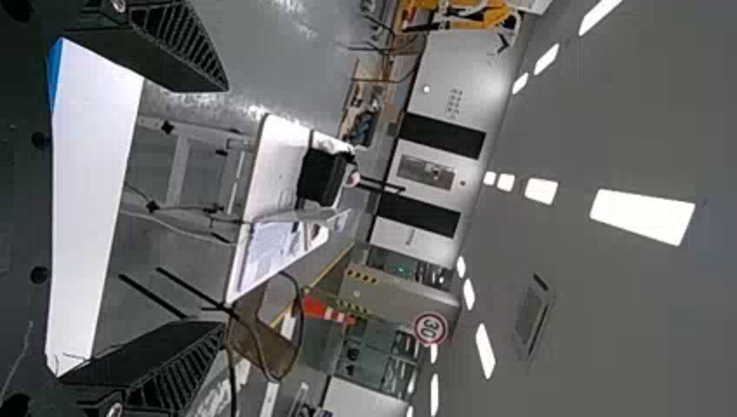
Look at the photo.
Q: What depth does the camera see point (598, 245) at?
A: 314.4 centimetres
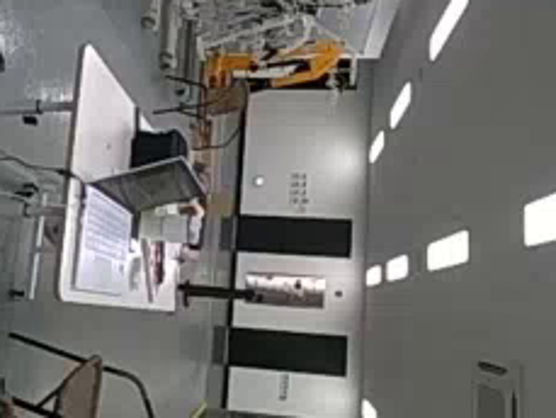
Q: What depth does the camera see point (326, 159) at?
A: 1036.5 centimetres
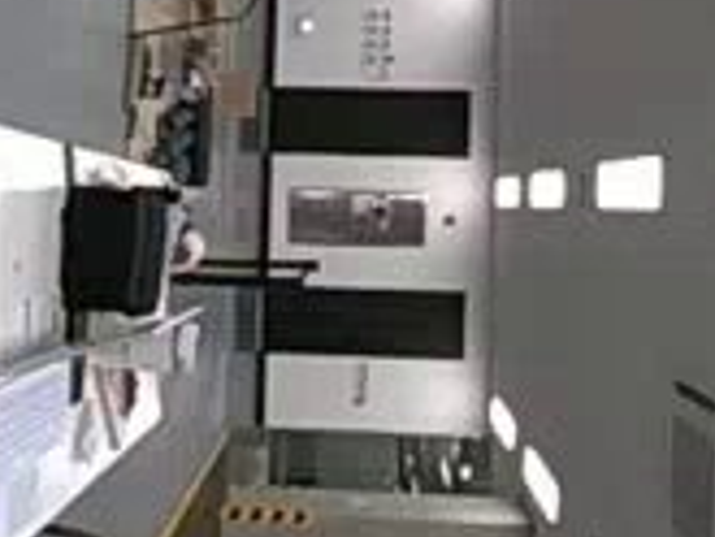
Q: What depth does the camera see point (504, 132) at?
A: 984.0 centimetres
